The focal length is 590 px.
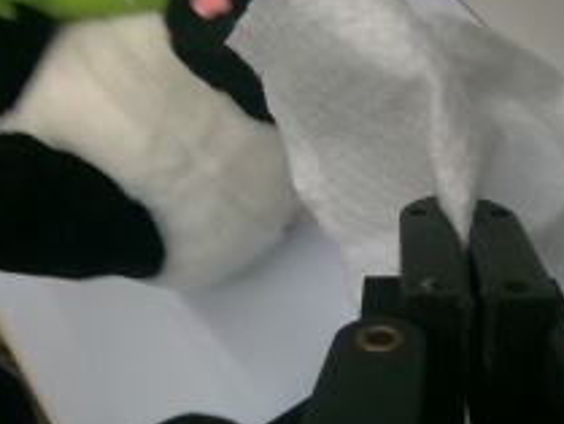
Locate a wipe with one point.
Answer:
(430, 130)

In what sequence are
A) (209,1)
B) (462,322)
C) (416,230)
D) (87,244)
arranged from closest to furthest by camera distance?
(462,322)
(416,230)
(209,1)
(87,244)

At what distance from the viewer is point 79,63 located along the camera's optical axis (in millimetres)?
234

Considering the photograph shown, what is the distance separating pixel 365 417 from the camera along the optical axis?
57 mm

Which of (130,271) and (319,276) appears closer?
(130,271)

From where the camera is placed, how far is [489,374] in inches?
2.90

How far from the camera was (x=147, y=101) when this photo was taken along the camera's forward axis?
22.6 centimetres

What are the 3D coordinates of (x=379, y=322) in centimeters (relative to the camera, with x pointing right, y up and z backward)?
(1.2, -1.4, -7.4)

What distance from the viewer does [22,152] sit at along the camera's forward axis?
21.2 cm

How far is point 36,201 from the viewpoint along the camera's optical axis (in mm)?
208

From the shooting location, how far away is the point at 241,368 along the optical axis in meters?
0.283

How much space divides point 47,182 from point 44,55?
0.197 feet

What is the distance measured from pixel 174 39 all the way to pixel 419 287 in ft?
0.519

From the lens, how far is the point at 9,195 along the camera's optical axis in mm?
204

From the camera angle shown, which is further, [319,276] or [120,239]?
[319,276]

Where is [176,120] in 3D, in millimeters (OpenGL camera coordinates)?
(-38, 34, -227)

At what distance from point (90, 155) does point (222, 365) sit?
0.117m

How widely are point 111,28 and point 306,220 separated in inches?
4.83
